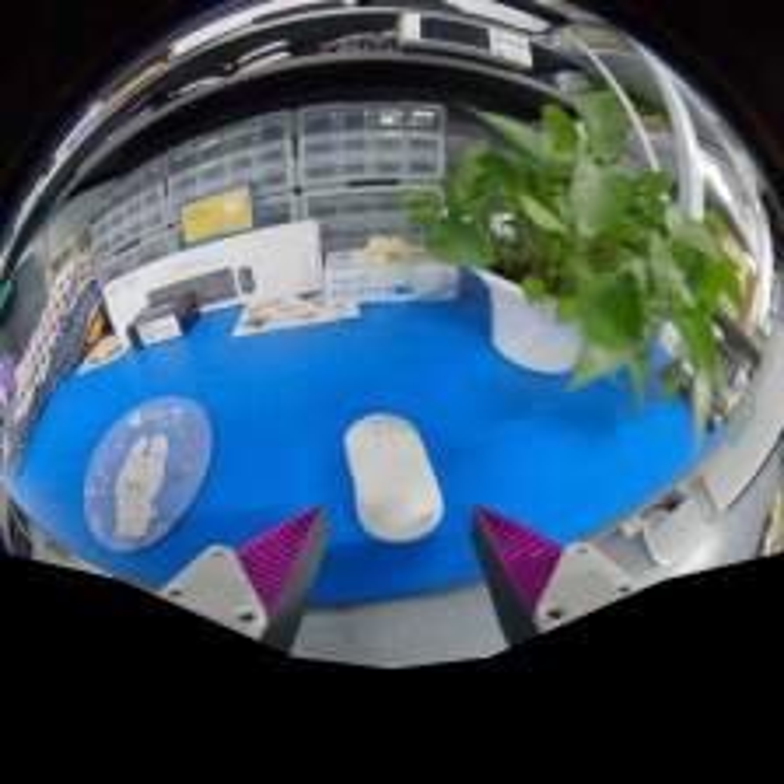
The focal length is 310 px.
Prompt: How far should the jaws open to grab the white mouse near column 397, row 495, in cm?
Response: 5.5

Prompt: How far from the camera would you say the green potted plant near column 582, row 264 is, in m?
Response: 0.159

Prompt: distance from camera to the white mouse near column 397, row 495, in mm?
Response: 197

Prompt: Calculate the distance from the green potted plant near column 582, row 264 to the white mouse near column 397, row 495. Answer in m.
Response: 0.199

